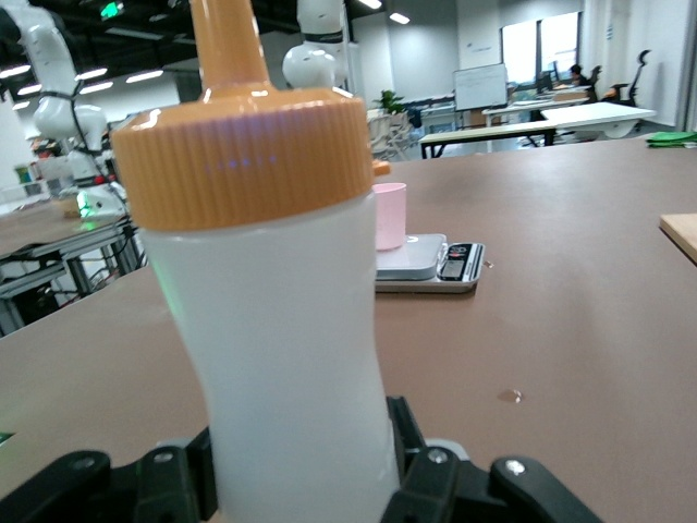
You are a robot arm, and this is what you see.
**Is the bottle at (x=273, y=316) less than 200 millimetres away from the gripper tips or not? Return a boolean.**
True

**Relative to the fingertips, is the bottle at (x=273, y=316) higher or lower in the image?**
Higher

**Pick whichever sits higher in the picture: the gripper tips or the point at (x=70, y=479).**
The gripper tips

